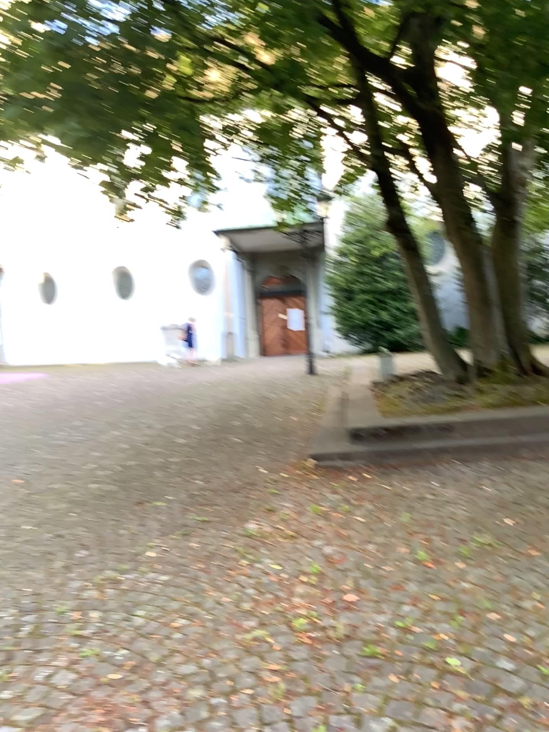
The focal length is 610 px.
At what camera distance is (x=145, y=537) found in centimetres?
376

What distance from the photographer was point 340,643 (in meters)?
2.39

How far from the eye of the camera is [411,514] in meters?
3.80

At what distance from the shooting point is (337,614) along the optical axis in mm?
2625

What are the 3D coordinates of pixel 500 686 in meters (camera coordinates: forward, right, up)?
(2.02, 0.75, -1.09)

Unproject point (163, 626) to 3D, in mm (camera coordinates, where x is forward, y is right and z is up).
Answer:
(2652, -481, -1170)

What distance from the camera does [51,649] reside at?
2535mm

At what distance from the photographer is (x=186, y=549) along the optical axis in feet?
11.6

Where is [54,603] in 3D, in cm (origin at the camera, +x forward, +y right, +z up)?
(296, -107, -119)

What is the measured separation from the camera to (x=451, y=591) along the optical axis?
8.94 feet

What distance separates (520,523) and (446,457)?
147 cm

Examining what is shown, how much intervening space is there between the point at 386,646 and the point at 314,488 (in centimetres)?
224

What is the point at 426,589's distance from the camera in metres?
2.78

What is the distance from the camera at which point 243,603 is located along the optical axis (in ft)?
9.22
